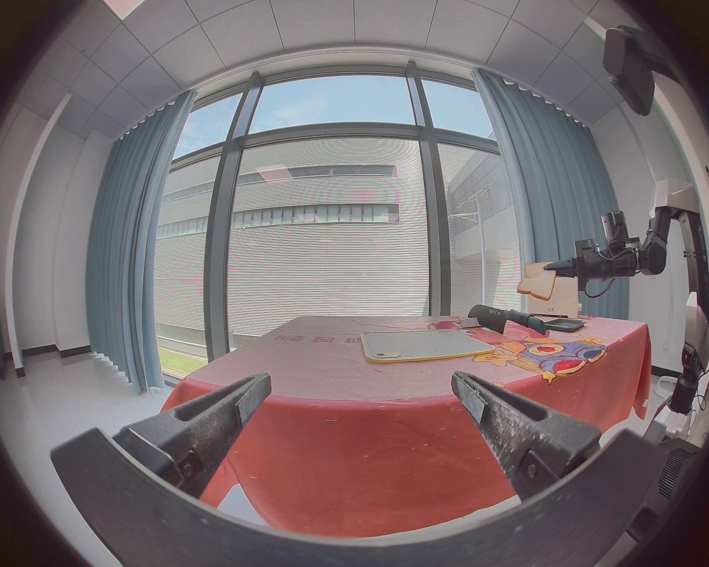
What's the camera depth reading for the point at [310, 163] in centimetres? 104.3
Which is closer: the point at [402, 245], the point at [346, 361]? point at [346, 361]
Distance, the point at [296, 225] to the point at [494, 206] in centimetres? 123.0
What depth would a depth sensor at the camera report for the point at [494, 206] in centimetres? 101.7
